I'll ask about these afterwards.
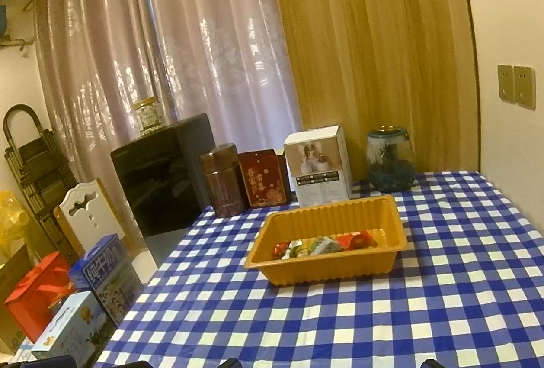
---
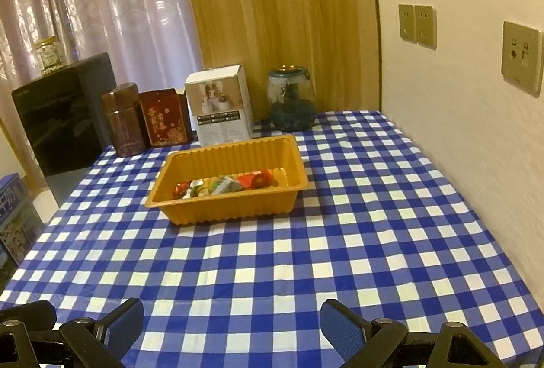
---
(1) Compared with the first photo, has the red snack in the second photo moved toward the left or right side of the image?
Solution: left
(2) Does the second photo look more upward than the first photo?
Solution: no
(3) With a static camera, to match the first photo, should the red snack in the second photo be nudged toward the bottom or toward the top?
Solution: toward the bottom
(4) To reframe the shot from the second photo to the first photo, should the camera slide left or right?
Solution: left
